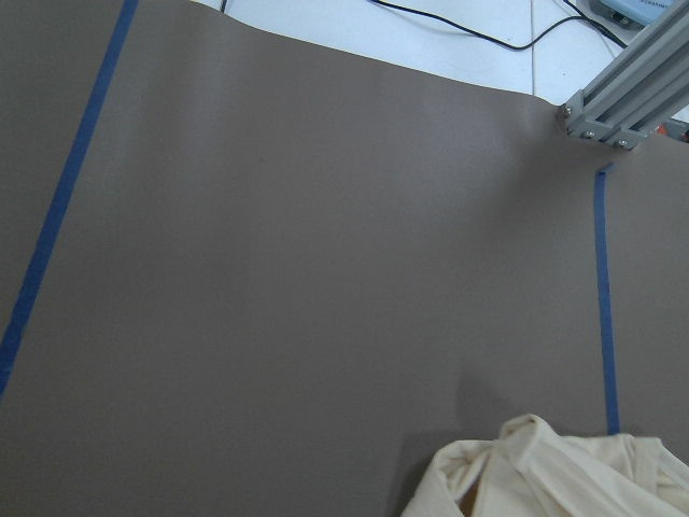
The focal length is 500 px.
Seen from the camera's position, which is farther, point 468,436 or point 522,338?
point 522,338

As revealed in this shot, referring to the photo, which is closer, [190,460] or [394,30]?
[190,460]

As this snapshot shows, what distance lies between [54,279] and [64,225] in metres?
0.04

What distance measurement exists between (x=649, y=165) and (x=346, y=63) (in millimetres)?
283

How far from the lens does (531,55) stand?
0.60 meters

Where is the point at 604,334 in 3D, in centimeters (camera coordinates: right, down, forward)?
(19.6, 5.5, 37.8)

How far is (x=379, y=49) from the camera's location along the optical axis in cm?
54.8

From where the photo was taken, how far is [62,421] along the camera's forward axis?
0.28 meters

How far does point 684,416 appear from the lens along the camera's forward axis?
36.7cm

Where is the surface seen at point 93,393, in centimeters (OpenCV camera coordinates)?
(-14.5, 7.6, 28.8)

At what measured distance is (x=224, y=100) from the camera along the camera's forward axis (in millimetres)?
370

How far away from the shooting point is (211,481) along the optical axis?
0.29 meters

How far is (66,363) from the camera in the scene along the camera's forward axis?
290 mm

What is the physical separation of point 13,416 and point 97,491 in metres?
0.06

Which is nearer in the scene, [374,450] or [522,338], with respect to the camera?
[374,450]

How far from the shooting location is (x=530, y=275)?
0.38 meters

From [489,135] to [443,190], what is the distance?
0.233 feet

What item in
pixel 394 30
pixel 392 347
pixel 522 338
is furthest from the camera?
pixel 394 30

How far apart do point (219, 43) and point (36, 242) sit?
0.20 m

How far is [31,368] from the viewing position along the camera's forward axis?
0.936 feet

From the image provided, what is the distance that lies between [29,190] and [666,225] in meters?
0.49

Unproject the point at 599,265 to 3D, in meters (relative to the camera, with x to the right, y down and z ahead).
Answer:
(0.202, 0.003, 0.397)

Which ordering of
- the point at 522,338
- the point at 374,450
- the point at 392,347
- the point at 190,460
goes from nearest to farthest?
the point at 190,460
the point at 374,450
the point at 392,347
the point at 522,338
